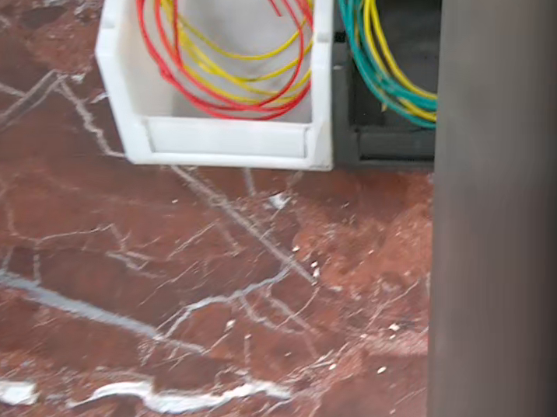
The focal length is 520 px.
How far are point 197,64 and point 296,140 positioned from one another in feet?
0.288

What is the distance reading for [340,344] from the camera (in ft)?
1.109

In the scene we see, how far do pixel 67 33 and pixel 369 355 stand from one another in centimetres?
29.2

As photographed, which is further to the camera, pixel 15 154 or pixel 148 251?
pixel 15 154

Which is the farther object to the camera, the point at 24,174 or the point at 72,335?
the point at 24,174

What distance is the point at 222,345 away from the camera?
0.352 metres

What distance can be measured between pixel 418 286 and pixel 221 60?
199mm

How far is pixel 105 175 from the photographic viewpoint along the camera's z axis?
0.390 m

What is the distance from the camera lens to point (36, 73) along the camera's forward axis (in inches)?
16.35

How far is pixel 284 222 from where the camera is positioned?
36.2cm

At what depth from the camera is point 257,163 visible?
340 millimetres

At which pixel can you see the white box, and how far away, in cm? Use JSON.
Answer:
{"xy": [225, 153], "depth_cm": 34.1}

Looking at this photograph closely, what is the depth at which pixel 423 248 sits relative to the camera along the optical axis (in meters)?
0.343

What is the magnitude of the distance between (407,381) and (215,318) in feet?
0.412

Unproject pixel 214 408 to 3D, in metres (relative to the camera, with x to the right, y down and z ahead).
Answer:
(-0.034, 0.112, 0.344)

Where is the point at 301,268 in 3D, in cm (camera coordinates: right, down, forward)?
(1.8, 3.6, 35.3)

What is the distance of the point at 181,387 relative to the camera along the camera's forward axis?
35.1cm

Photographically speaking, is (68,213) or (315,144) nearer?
(315,144)
